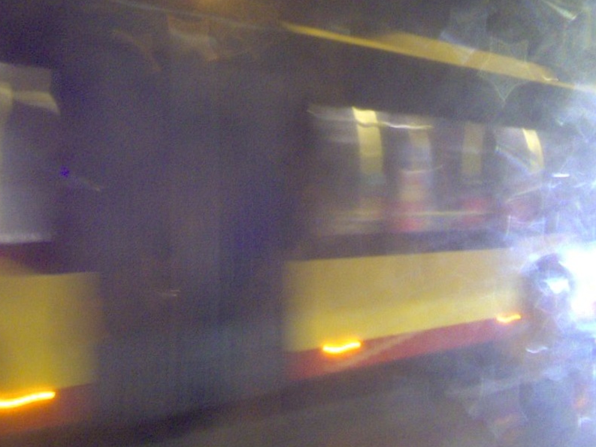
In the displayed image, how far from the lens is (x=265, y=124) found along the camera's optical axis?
5.27m

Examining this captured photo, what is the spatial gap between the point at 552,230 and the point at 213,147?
4078 millimetres

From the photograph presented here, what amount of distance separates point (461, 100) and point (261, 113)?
244 centimetres

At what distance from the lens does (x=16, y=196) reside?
13.6 ft

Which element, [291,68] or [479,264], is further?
[479,264]

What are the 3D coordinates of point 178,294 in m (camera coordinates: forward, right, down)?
(4.82, -0.76, 0.43)

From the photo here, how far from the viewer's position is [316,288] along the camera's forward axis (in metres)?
5.55

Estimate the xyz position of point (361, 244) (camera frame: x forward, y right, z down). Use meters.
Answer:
(5.69, 0.49, 0.15)

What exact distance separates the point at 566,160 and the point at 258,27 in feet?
17.9

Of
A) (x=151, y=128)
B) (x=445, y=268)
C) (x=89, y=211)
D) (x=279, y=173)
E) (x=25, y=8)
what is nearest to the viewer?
(x=25, y=8)

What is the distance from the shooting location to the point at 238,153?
5.13 meters

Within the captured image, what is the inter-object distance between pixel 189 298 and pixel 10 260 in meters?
1.17

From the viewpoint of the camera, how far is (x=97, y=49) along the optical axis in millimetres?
4487

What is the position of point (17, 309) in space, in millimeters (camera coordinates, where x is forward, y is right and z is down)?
(4155, -1536, 450)

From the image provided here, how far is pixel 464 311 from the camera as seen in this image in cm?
668

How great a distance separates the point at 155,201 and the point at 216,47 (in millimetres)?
1114

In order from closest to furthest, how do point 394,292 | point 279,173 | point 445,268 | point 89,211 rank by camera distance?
point 89,211
point 279,173
point 394,292
point 445,268

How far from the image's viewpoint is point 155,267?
4.71 m

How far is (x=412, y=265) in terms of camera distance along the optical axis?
6229mm

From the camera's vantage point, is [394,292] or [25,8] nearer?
[25,8]

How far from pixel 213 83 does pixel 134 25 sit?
0.63 metres

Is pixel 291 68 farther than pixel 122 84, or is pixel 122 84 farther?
pixel 291 68

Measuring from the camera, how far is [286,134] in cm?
541
